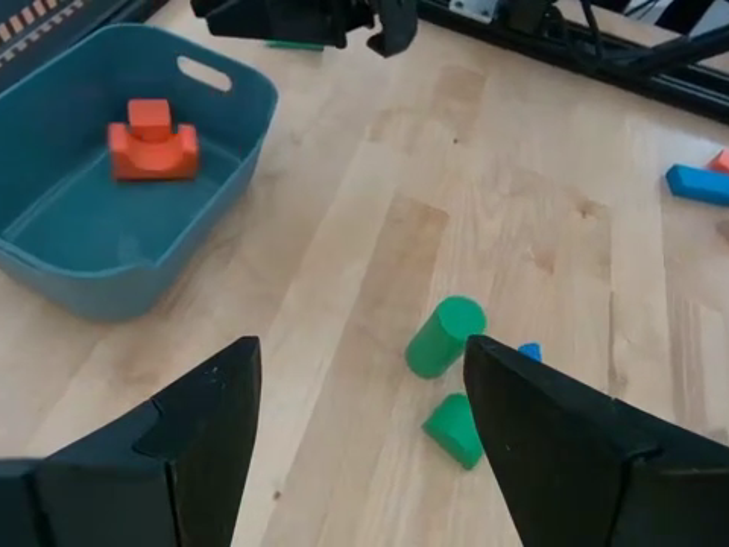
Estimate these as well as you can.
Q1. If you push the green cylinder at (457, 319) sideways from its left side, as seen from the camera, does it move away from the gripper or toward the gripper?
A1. away from the gripper

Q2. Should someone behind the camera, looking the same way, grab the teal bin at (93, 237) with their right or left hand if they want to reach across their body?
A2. right

